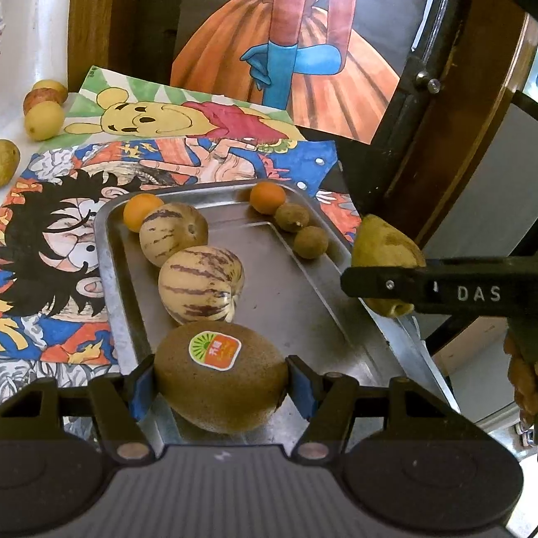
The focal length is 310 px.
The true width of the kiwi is 2.3 in.
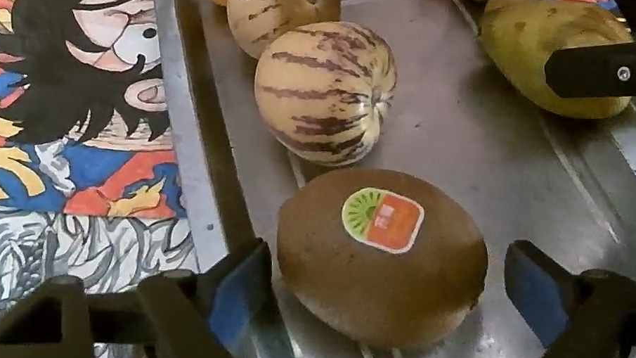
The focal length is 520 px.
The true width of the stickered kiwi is 2.3 in.
